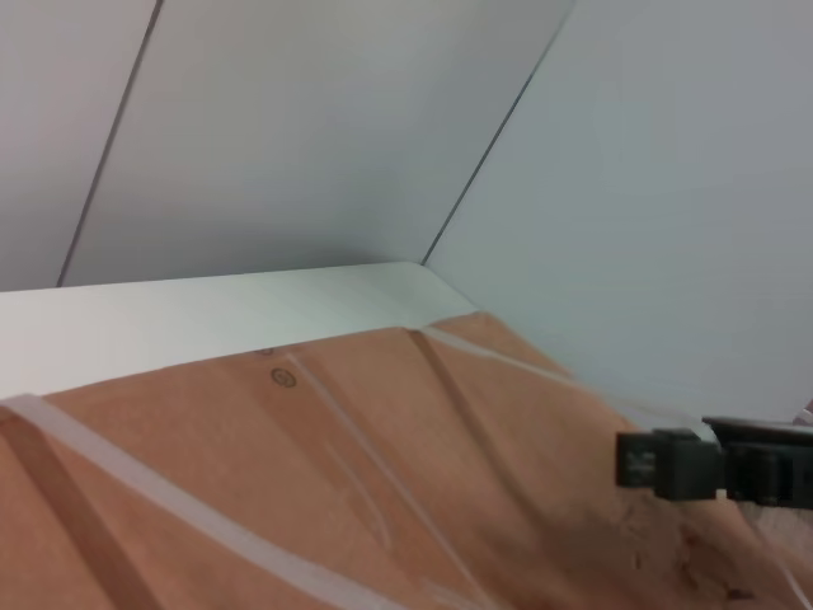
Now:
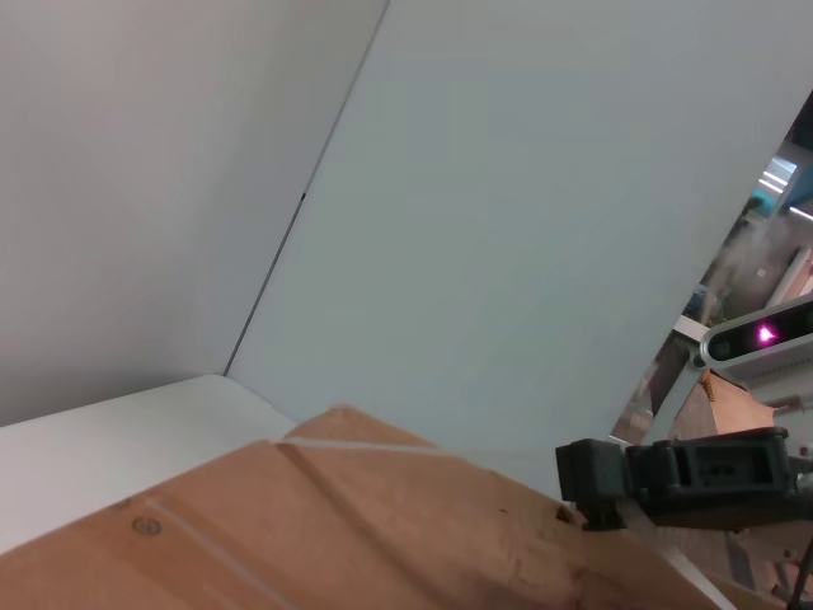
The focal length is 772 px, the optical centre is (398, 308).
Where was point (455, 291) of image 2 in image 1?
[679, 199]
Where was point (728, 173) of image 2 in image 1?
out of view
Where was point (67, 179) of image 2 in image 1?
[310, 39]
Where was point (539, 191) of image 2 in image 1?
[797, 93]
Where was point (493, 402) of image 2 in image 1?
[704, 322]
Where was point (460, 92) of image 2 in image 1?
out of view
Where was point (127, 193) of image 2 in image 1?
[361, 62]
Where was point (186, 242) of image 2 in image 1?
[406, 121]
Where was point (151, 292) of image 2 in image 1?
[367, 169]
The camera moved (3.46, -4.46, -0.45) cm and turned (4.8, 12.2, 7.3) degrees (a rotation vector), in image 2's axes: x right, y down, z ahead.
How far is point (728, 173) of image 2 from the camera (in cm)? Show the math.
Match in image 1: out of view, so can't triangulate
Depth ≈ 67.1 cm
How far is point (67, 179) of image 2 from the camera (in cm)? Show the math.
Match in image 1: (310, 39)
Lens distortion: small
Corrected for the turn = (310, 39) rotated by (-4.8, -12.2, -7.3) degrees = (110, 122)
Disparity in y = 122 - 179 = -57 px
Pixels from centre = 122 - 308 = -186 px
Depth = (focal length × move down - pixels from centre × move ahead) / disparity = (772 × (-4.46) - (-186) × (-0.45)) / (-57) = (-3443.12 - 83.7) / (-57) = -3526.82 / (-57) = 61.9 cm
